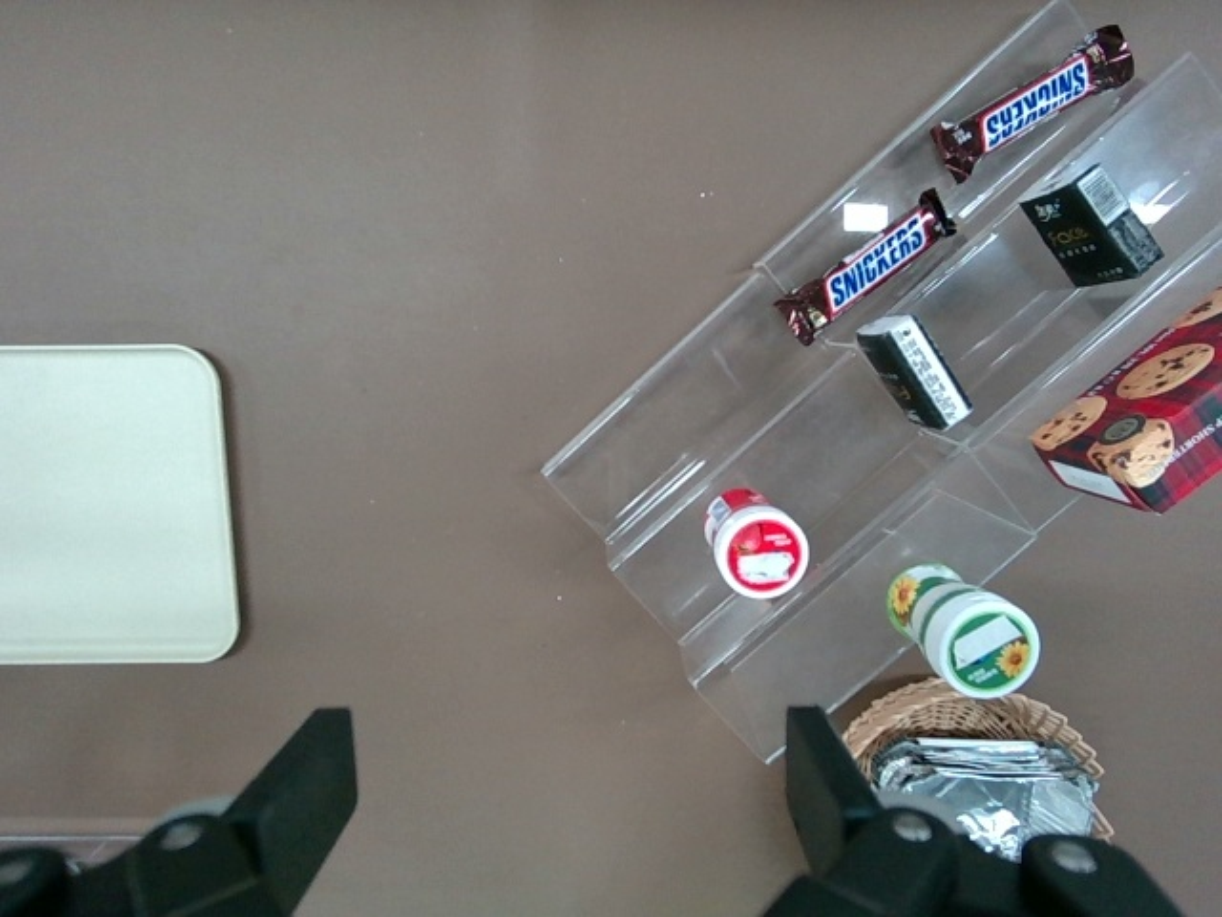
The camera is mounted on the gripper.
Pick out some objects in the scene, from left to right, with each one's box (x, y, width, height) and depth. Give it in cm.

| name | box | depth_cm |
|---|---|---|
| clear plastic organizer | [544, 0, 596, 541] | 59.9 |
| clear plastic organizer | [603, 57, 619, 701] | 60.7 |
| white red container | [705, 489, 105, 111] | 40.7 |
| chocolate bar | [773, 189, 184, 157] | 51.7 |
| wicker basket | [844, 678, 269, 163] | 61.3 |
| chocolate bar | [857, 315, 115, 115] | 42.9 |
| white green container | [886, 564, 155, 135] | 37.6 |

